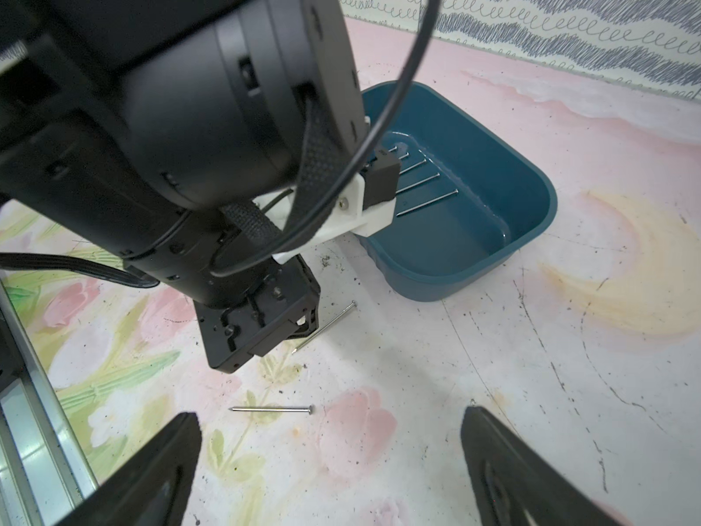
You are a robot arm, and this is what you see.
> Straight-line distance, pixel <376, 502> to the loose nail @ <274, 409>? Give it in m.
The direct distance between pixel <376, 502> and the loose nail @ <274, 409> works out to 0.101 m.
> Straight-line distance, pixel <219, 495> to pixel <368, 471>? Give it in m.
The direct distance between pixel <219, 495> and pixel <368, 471> works out to 0.118 m.
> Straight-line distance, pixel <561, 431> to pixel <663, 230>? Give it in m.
The direct distance between pixel <561, 431> and pixel <663, 230> works out to 0.226 m.
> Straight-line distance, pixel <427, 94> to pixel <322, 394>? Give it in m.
The direct distance between pixel <427, 94> and pixel <322, 394> works out to 0.326 m.
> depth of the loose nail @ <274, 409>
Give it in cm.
The camera sees the loose nail @ <274, 409> at a depth of 25.3 cm.
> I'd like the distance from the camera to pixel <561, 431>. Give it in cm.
The range from the camera to pixel <561, 431> is 23.9 cm.
